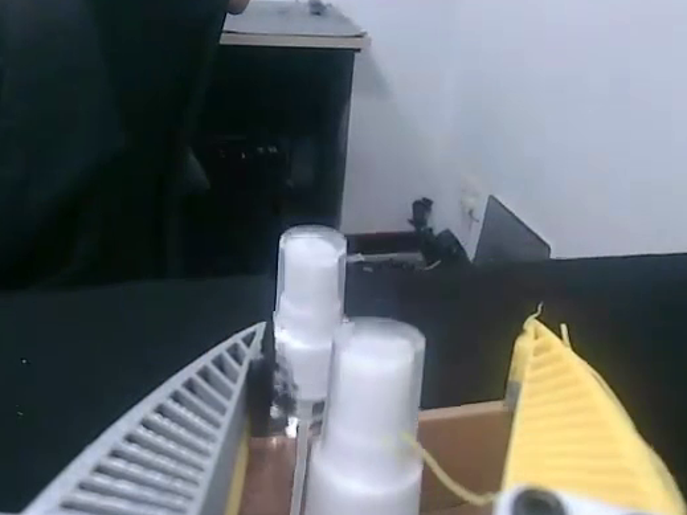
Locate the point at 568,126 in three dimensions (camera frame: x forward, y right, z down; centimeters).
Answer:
(114.4, 42.9, -25.0)

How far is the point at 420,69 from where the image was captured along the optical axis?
163.9 centimetres

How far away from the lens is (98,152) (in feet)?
1.758

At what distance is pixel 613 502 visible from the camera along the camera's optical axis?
0.080m

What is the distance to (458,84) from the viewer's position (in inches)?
62.08

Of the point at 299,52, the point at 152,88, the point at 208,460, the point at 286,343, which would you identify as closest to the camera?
the point at 208,460

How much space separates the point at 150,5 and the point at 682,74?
0.737 metres

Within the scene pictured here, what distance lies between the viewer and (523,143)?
1.310m

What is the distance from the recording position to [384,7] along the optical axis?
5.270 feet

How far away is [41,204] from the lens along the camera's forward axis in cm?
52.2

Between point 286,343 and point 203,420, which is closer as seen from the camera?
point 203,420

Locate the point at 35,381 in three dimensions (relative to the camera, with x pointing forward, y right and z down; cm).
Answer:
(31.8, -16.1, 6.5)

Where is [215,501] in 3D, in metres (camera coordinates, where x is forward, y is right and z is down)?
(0.089, -0.019, 0.035)

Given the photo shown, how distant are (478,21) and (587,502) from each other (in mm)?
1510

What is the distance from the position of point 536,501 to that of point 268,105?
1.649 meters

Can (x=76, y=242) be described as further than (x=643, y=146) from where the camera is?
No

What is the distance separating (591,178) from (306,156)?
33.52 inches

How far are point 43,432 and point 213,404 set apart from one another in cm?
23.2

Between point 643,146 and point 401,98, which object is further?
point 401,98

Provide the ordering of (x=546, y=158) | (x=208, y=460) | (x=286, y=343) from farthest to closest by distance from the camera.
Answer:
(x=546, y=158) > (x=286, y=343) > (x=208, y=460)

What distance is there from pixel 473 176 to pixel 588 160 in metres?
0.464

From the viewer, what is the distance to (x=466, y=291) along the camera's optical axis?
422 millimetres

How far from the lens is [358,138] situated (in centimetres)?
177.2
